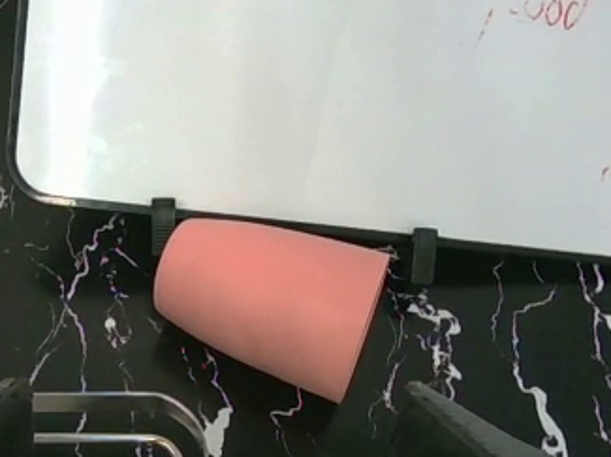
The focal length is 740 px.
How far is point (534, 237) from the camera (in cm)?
42.8
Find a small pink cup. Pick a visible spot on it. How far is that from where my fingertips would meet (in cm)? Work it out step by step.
Where the fingertips would meet: at (205, 401), depth ≈ 14.9 cm
Small pink cup: at (273, 303), depth ≈ 34.5 cm
Forward = object depth − fingertip depth = 34.5 − 14.9 = 19.6 cm
Right of the fingertips ≈ 2.9 cm
Down from the fingertips ≈ -2.0 cm
Total distance = √(forward² + right² + down²) = √(19.6² + 2.9² + (-2.0)²) = 19.9 cm
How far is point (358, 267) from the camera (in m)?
0.343
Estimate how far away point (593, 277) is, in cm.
44.5
